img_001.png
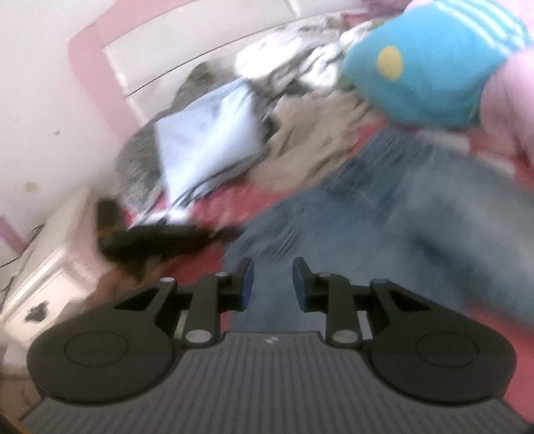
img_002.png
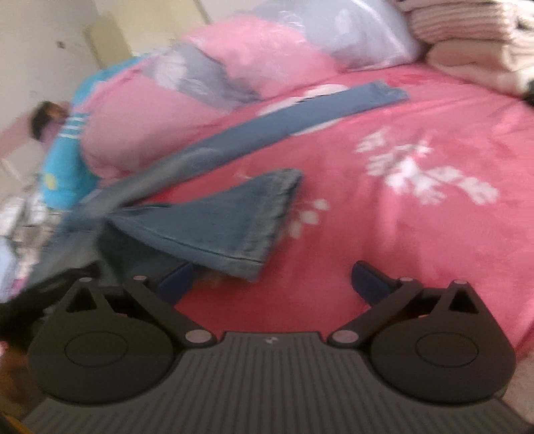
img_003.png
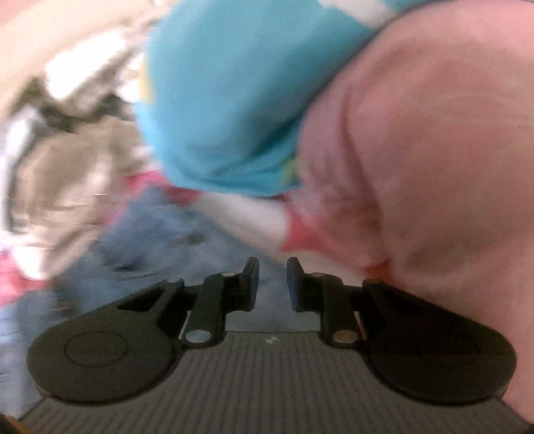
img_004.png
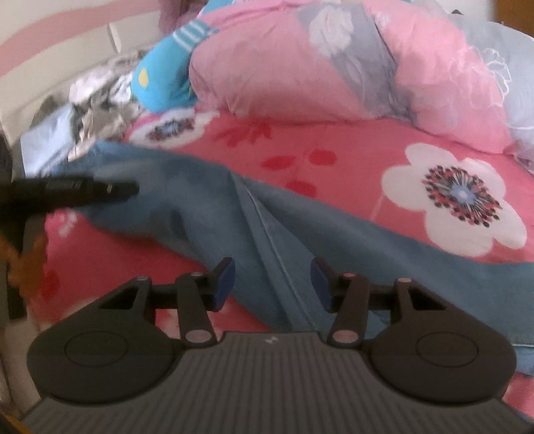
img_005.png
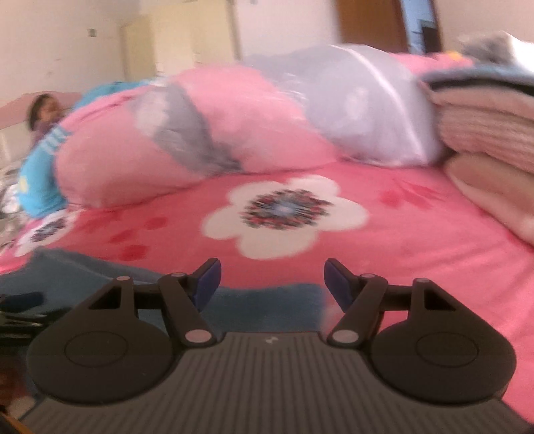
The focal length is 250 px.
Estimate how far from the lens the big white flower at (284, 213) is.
372 millimeters
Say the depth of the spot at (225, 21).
1662 millimeters
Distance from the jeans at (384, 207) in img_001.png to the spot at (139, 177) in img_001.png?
473 millimeters
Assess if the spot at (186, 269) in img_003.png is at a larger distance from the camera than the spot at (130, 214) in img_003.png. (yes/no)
no
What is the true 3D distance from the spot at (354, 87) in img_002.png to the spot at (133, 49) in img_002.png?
2137 millimeters
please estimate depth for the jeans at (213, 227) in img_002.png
189 millimeters
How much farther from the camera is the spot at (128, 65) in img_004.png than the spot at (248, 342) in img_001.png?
753 millimeters
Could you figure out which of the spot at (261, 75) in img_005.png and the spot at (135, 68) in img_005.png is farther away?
the spot at (135, 68) in img_005.png
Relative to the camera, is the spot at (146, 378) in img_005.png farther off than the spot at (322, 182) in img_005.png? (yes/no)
no
